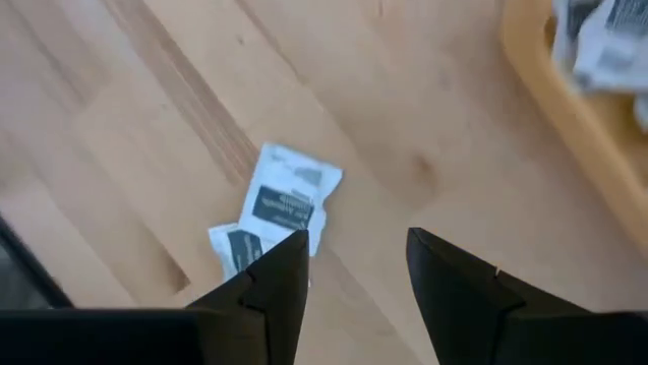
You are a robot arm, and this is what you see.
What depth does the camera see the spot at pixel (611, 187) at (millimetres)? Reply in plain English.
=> The spot at pixel (611, 187) is at a depth of 167 millimetres.
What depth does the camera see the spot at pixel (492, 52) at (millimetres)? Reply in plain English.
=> The spot at pixel (492, 52) is at a depth of 169 millimetres.
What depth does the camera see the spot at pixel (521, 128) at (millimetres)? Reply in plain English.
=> The spot at pixel (521, 128) is at a depth of 172 millimetres.
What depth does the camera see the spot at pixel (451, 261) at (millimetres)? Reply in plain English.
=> The spot at pixel (451, 261) is at a depth of 77 millimetres.
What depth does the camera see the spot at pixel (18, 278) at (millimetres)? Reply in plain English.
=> The spot at pixel (18, 278) is at a depth of 239 millimetres.
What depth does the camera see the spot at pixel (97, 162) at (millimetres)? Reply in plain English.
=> The spot at pixel (97, 162) is at a depth of 218 millimetres.
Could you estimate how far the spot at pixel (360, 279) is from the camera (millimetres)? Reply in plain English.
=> The distance from the camera to the spot at pixel (360, 279) is 200 millimetres.
